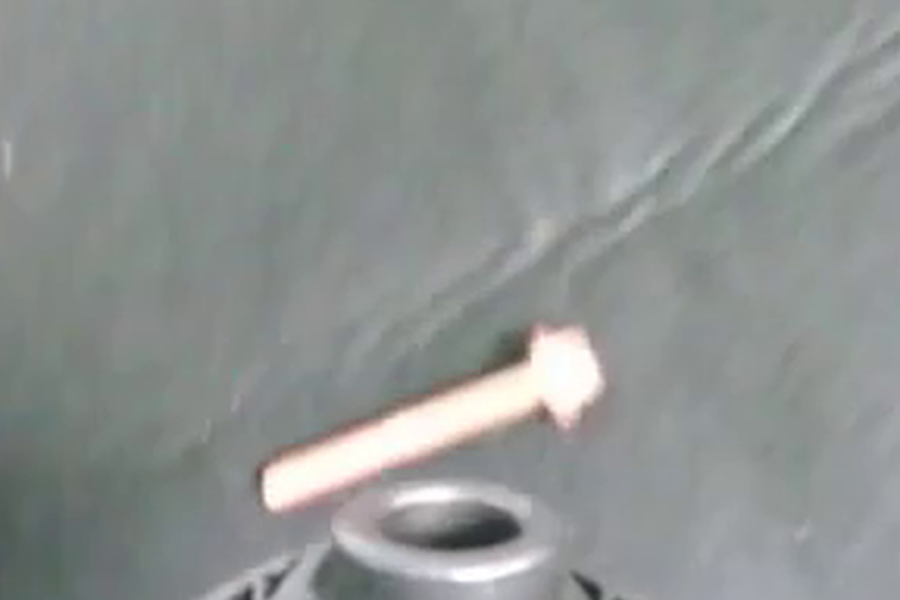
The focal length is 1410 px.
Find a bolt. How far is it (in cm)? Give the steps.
Location: (554, 379)
Opposite edges: (281, 512), (595, 357)
Apparent span = √((595 - 281)² + (512 - 357)²) = 350 px
Actual span ≈ 7.7 cm
Depth = focal length × actual span / apparent span = 1410 × 7.7 / 350 = 31.0 cm
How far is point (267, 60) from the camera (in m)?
0.33
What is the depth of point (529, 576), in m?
0.12
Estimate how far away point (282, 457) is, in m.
0.31
